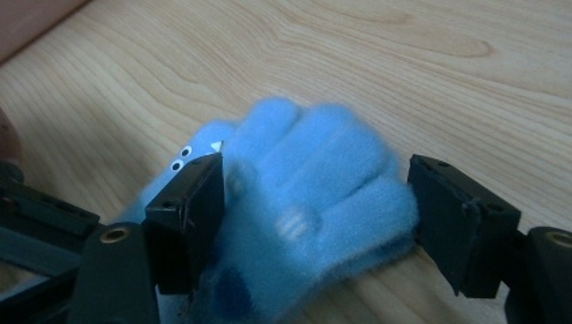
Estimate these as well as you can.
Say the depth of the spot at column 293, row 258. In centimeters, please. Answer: It's 7.2 cm away.
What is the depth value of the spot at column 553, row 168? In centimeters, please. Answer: 10.1 cm from the camera.
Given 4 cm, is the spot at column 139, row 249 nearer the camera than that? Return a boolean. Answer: False
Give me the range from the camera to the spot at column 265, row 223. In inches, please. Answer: It's 3.1 in away.
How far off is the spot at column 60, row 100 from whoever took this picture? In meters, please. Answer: The depth is 0.176 m.
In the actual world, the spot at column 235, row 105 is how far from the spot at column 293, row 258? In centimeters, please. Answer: That's roughly 9.3 cm.
